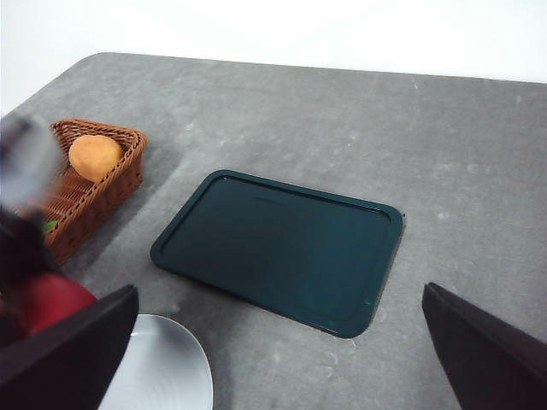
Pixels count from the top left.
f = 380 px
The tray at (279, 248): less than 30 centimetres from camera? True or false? false
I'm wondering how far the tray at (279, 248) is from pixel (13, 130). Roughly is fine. roughly 27 centimetres
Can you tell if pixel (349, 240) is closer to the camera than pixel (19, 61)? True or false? true
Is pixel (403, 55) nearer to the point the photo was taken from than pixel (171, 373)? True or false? false
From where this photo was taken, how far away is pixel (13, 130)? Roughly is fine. roughly 24 centimetres
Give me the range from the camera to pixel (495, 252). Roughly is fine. roughly 39 centimetres
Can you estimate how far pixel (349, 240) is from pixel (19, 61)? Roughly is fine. roughly 113 centimetres
